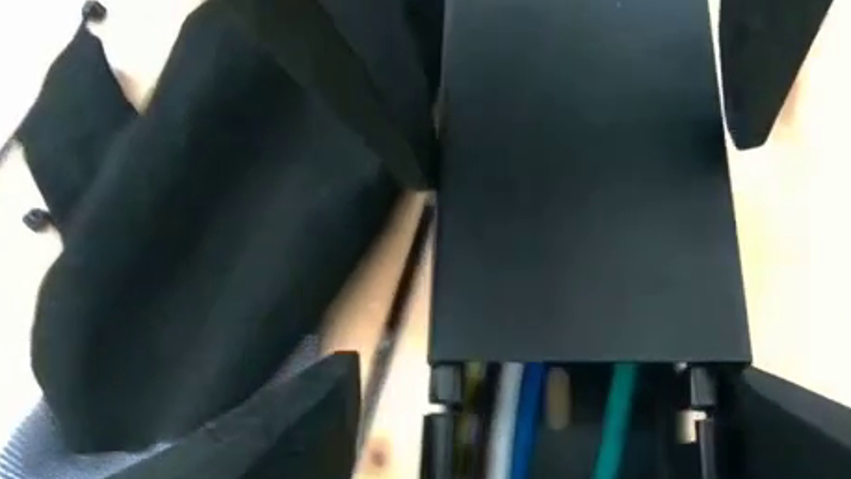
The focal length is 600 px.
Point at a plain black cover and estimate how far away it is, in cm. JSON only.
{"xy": [588, 264], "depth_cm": 9.6}
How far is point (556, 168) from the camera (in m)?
0.102
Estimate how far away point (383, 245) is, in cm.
16.0
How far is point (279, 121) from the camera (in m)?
0.162
